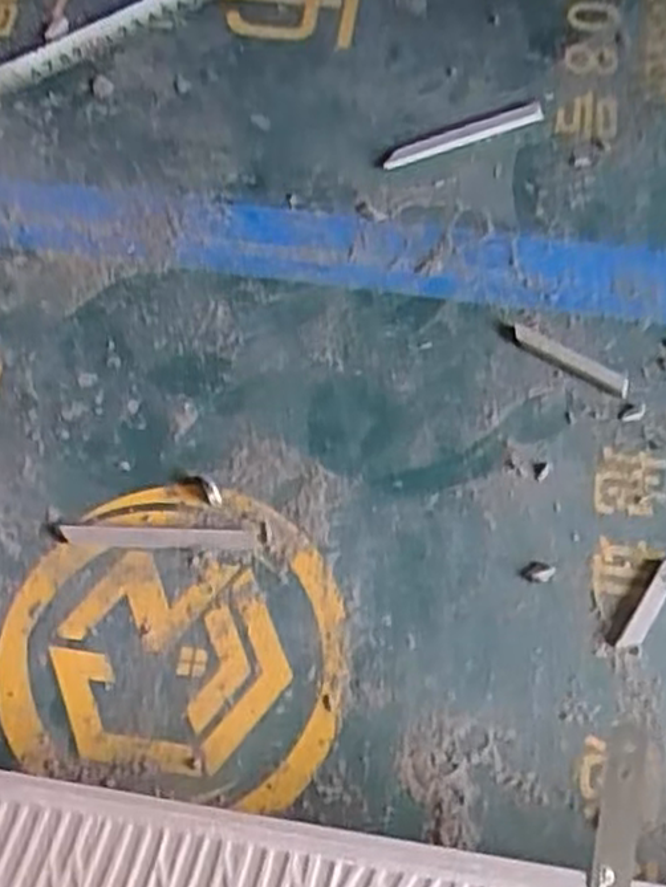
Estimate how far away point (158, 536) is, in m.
0.442
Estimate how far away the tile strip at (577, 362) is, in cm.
47.1
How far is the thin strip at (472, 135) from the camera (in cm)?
53.6
